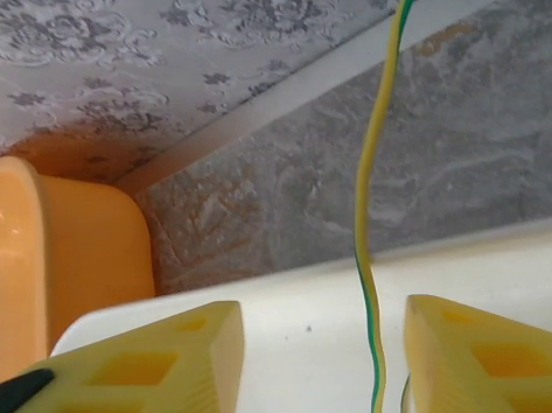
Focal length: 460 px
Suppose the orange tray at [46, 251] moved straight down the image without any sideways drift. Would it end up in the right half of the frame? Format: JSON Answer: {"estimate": "no"}
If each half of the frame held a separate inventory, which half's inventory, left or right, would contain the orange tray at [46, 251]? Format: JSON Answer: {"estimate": "left"}
